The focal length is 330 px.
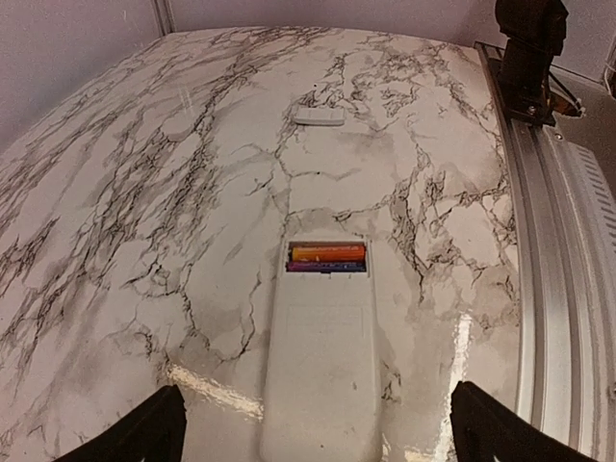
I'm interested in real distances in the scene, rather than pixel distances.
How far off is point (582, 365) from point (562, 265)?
0.249 feet

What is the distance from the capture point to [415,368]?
15.6 centimetres

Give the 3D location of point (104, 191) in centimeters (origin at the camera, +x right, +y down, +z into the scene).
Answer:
(-19.7, -4.4, 26.2)

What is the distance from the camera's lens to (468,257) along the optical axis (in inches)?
7.80

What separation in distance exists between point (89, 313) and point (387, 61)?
46.2 centimetres

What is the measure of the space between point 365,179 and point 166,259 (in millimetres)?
159

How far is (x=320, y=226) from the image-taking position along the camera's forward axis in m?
0.221

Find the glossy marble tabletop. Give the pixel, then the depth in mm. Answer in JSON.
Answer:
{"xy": [145, 192], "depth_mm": 255}

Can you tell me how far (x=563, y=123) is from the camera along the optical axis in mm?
308

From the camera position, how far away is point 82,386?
0.493 feet

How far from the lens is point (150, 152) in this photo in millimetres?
294

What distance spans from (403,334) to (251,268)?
100 millimetres

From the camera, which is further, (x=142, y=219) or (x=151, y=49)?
(x=151, y=49)

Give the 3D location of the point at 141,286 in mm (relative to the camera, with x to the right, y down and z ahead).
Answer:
(-115, 32, 195)

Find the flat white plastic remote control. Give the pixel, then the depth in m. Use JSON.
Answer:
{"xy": [322, 357], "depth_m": 0.147}

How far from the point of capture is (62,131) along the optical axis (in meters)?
0.362

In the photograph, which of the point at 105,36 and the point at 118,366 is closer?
the point at 118,366

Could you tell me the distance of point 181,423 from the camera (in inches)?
3.72
